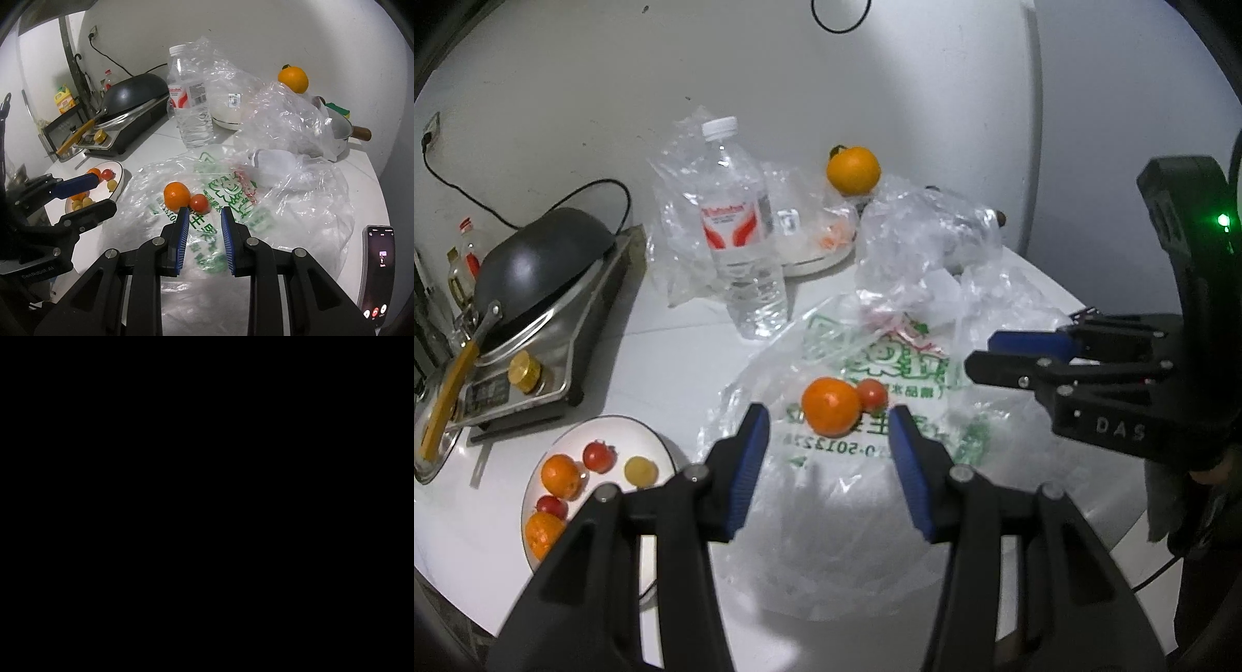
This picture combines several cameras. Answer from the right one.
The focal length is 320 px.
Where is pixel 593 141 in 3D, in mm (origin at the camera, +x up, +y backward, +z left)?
(369, -401, 446)

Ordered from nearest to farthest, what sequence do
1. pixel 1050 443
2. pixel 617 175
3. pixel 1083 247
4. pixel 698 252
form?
1. pixel 1050 443
2. pixel 698 252
3. pixel 1083 247
4. pixel 617 175

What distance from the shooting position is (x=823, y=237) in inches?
15.74

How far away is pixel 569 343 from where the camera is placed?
24.0 centimetres

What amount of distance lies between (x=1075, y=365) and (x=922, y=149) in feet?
2.15

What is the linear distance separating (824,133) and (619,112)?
41.1 centimetres

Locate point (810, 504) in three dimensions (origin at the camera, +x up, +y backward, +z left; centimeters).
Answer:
(-11.8, -19.5, 1.1)

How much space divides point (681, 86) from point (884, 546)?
699mm

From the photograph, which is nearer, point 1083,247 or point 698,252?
point 698,252

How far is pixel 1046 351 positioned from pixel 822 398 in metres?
0.15

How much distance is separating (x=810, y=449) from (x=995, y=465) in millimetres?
143

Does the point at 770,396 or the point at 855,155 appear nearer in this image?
the point at 770,396

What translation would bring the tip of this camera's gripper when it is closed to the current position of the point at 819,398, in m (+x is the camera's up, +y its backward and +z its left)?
(-0.012, -0.092, 0.005)

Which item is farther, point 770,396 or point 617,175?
point 617,175

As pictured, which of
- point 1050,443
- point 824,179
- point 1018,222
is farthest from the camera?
point 1018,222

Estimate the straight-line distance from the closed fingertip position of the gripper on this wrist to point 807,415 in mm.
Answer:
100

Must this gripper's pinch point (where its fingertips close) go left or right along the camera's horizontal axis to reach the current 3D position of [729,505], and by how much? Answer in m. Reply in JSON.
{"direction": "left", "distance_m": 0.024}

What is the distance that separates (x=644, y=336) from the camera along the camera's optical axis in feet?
1.21

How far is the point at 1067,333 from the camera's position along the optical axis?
140 millimetres

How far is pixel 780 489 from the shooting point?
200 millimetres

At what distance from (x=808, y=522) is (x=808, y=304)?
0.848 ft

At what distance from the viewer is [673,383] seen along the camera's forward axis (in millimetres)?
298

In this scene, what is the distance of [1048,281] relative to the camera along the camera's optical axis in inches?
14.81

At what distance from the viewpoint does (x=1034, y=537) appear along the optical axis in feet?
0.17

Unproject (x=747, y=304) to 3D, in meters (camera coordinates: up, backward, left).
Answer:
(0.029, -0.313, 0.079)

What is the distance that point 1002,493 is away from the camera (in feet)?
0.22

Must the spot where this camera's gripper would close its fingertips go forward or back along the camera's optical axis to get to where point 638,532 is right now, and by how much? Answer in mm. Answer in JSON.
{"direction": "back", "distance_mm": 69}
